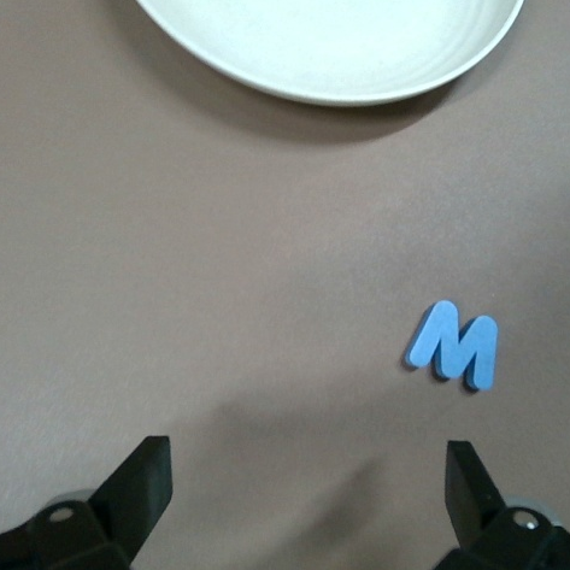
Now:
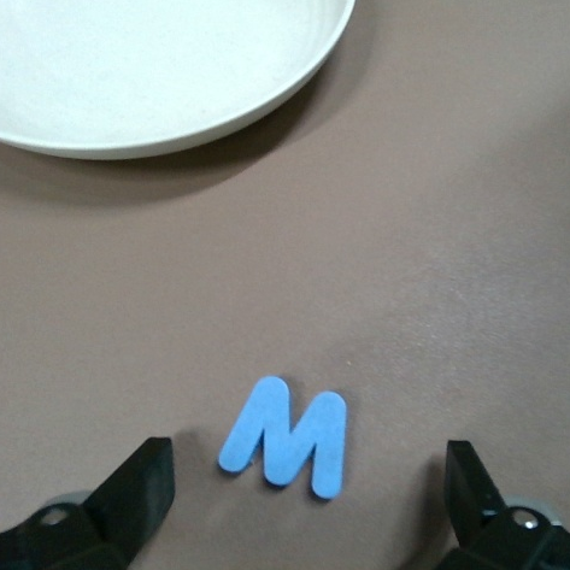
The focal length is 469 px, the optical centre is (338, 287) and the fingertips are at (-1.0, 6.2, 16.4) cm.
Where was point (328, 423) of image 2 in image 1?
[485, 338]
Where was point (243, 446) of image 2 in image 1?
[427, 349]
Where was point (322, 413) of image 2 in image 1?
[480, 331]
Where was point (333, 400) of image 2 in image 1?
[488, 322]
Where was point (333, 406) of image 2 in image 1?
[488, 327]
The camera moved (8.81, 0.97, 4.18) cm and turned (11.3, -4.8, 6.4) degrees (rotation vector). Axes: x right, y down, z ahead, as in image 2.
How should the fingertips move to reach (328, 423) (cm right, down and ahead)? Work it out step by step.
Same point in image 1: (485, 338)
Lens distortion: small
With the camera's turn undone = (485, 338) rotated by (-11.3, 4.8, -6.4) degrees = (547, 417)
Parallax in x = 547 - 328 = 219 px
Pixels from centre = 547 - 338 = 209 px
Depth = (focal length * move right - pixels from centre * move ahead) / parallax = (469 * 8.81 - 209 * 4.18) / 219 = (4131.89 - 873.62) / 219 = 3258.27 / 219 = 14.9 cm
Right of the camera = (x - centre x) * depth / focal length = (328 - 338) * 14.9 / 469 = -0.3 cm
Down from the camera = (y - centre y) * depth / focal length = (423 - 287) * 14.9 / 469 = 4.3 cm
Offset = (right, down, depth) - fingertips = (-0.3, 4.3, 14.9) - (-1.0, 6.2, 16.4) = (0.7, -1.9, -1.5) cm
If I closed now, would that point be between the fingertips? no
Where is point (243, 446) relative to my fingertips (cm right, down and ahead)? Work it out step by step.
Same point in image 1: (427, 349)
Lens distortion: small
With the camera's turn undone = (427, 349) rotated by (-11.3, 4.8, -6.4) degrees = (486, 436)
Parallax in x = 486 - 243 = 243 px
Pixels from centre = 486 - 338 = 148 px
Depth = (focal length * move right - pixels from centre * move ahead) / parallax = (469 * 8.81 - 148 * 4.18) / 243 = (4131.89 - 618.64) / 243 = 3513.25 / 243 = 14.5 cm
Right of the camera = (x - centre x) * depth / focal length = (243 - 338) * 14.5 / 469 = -2.9 cm
Down from the camera = (y - centre y) * depth / focal length = (446 - 287) * 14.5 / 469 = 4.9 cm
Offset = (right, down, depth) - fingertips = (-2.9, 4.9, 14.5) - (-1.0, 6.2, 16.4) = (-1.9, -1.3, -1.9) cm
If I closed now, would that point be between the fingertips? maybe
